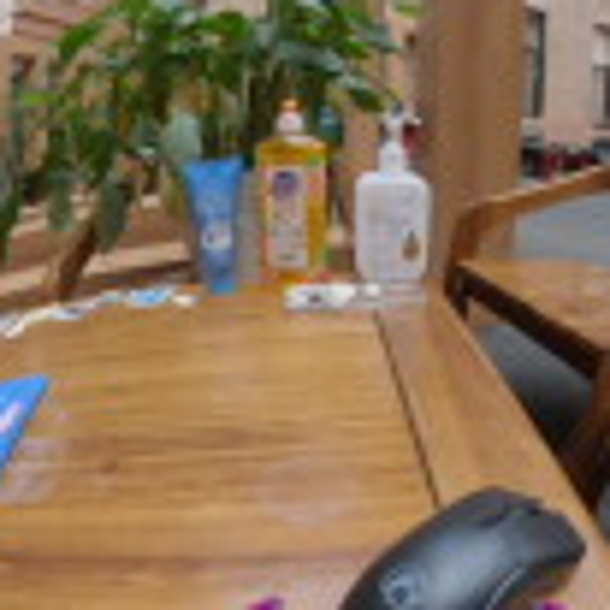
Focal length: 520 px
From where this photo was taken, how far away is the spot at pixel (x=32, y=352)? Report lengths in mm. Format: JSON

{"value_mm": 523}

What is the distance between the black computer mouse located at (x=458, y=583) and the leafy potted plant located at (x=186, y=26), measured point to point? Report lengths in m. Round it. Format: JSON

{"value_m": 1.06}

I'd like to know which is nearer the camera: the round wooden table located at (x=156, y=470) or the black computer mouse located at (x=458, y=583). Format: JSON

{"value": "black computer mouse"}

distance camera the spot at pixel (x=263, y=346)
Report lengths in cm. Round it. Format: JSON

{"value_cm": 47}

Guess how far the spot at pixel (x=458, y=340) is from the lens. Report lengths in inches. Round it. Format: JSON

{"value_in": 18}

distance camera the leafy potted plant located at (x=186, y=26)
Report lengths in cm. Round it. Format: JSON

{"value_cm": 92}

